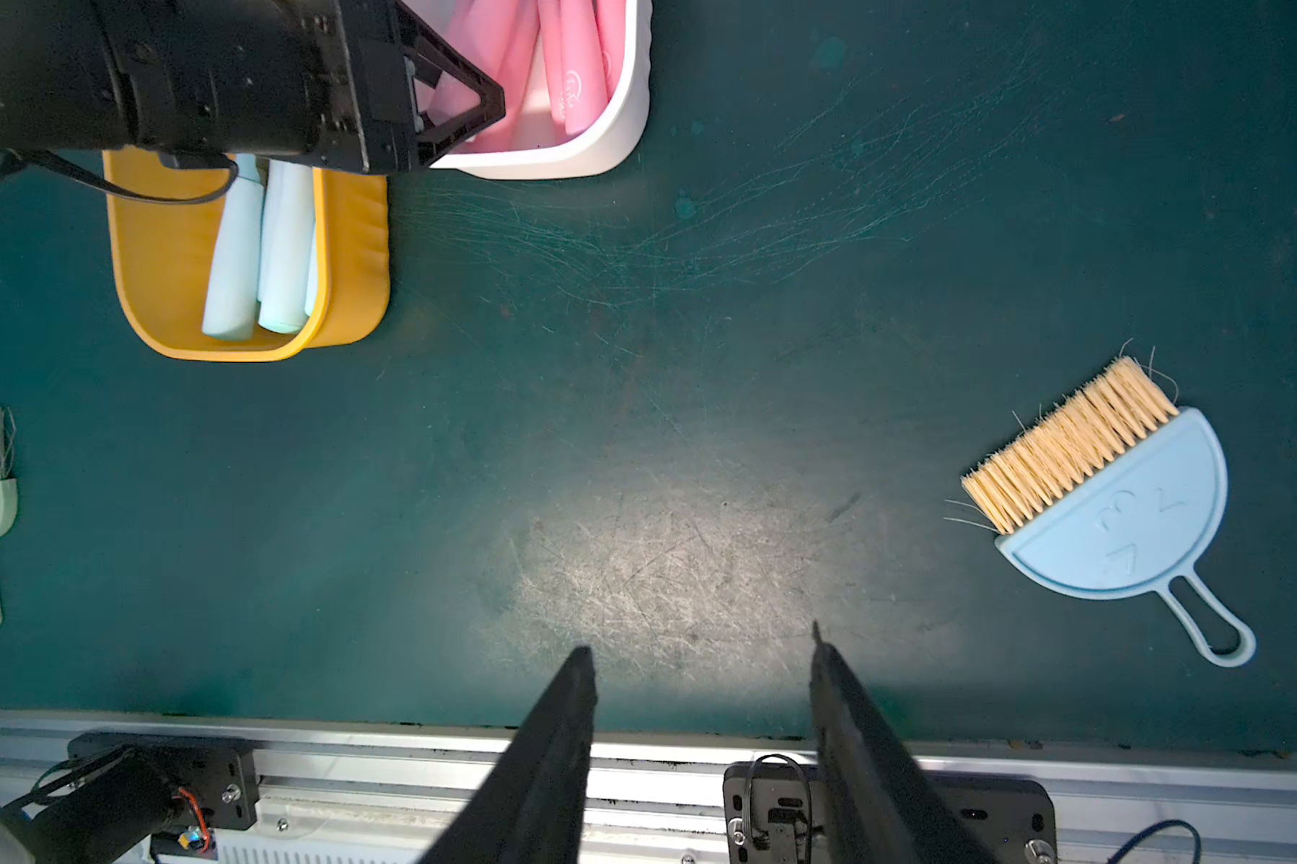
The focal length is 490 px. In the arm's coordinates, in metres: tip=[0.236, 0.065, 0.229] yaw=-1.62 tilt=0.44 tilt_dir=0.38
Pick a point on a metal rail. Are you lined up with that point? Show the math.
Metal rail: pixel (374, 740)
Where the gripper would land: (761, 470)
Error right in the picture: about -0.305 m
Error up in the picture: about -0.220 m
Picture right, in the arm's axes = (cos(yaw), sin(yaw)) = (cos(-1.62), sin(-1.62)) = (-0.049, -0.999)
Picture up, in the arm's axes = (-sin(yaw), cos(yaw)) = (0.999, -0.049)
Move = error right * picture right + error up * picture up = -0.305 * (-0.049, -0.999) + (-0.220) * (0.999, -0.049) = (-0.205, 0.315) m
New position = tip + move = (0.236, 0.065) + (-0.205, 0.315) = (0.031, 0.380) m
Length of the move = sqrt((-0.205)^2 + 0.315^2) = 0.376 m
Lined up (within 0.02 m)? 0.376 >= 0.02, so no
